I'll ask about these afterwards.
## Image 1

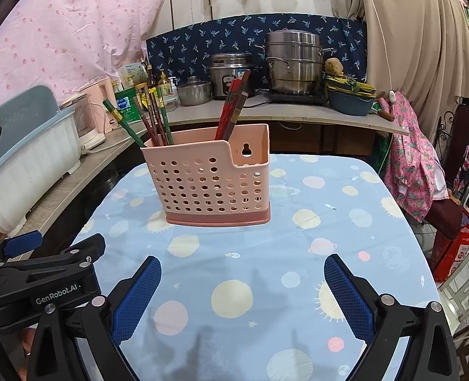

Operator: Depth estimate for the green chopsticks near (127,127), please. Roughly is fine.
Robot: 24 cm.
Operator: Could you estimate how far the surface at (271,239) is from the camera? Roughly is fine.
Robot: 29 cm.
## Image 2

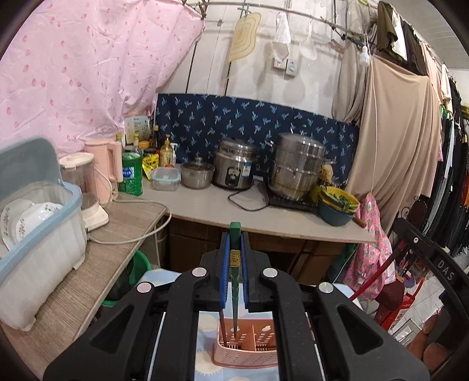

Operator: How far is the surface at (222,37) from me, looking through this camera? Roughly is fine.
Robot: 96 cm.
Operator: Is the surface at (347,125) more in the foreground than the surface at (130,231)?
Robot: No.
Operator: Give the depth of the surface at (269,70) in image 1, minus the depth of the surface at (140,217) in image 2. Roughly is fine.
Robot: 27 cm.
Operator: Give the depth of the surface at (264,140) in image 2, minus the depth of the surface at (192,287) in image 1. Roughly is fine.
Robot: 90 cm.
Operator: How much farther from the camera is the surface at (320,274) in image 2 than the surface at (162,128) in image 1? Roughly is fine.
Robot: 68 cm.
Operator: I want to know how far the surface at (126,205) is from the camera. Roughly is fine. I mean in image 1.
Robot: 41 cm.
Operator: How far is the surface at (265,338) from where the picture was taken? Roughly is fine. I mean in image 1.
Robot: 18 cm.
